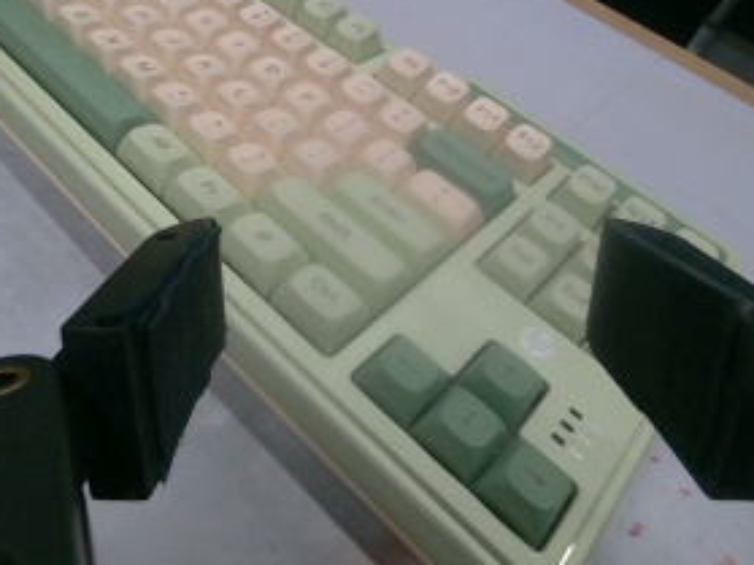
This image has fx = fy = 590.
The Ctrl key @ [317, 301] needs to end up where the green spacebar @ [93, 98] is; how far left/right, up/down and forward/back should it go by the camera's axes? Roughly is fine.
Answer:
left by 74 millimetres, up by 61 millimetres, forward by 33 millimetres
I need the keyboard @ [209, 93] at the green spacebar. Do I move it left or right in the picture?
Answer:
left
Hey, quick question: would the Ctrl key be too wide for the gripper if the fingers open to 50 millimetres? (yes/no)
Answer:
no
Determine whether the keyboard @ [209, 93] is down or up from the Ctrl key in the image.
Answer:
up
